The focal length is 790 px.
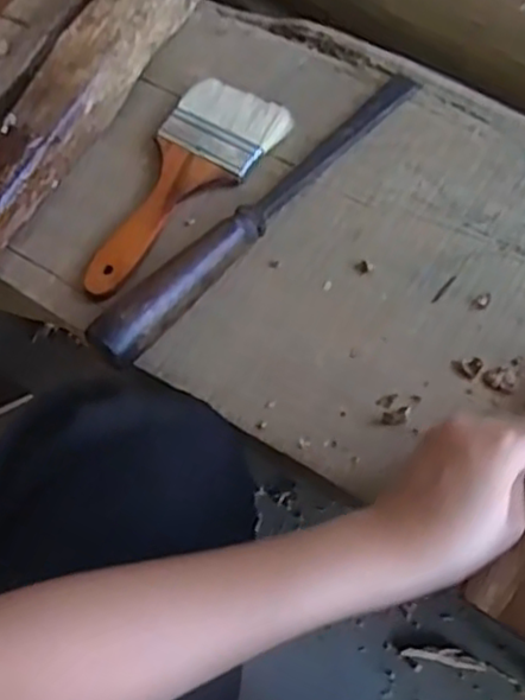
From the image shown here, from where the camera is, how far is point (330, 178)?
0.562m

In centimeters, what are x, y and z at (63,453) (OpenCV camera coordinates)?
(-11.3, 6.0, 44.7)

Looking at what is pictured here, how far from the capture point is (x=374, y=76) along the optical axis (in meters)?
0.601

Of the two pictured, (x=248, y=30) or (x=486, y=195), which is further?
(x=248, y=30)

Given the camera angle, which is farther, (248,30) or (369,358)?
(248,30)

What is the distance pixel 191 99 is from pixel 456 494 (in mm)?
346

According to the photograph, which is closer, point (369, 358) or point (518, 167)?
point (369, 358)

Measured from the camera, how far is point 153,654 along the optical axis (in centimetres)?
35.5

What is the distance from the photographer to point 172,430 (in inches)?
17.97

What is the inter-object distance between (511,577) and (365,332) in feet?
0.592

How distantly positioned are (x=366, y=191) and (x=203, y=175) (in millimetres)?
111

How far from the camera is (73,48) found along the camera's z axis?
0.565 m

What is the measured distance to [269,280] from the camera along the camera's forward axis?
537 mm

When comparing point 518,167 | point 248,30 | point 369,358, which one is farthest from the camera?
point 248,30

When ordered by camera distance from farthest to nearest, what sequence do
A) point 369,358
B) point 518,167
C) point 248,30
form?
point 248,30, point 518,167, point 369,358

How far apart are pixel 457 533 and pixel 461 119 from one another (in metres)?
0.319

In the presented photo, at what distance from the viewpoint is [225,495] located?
0.472m

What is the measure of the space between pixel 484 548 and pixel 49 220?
1.194ft

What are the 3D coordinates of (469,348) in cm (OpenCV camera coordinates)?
(13.1, 0.1, 50.6)

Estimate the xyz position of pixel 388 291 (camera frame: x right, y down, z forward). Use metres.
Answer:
(0.082, -0.036, 0.528)

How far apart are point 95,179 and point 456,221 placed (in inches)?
9.83

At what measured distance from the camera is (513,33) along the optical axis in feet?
2.502

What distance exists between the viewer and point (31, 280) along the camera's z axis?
0.549m
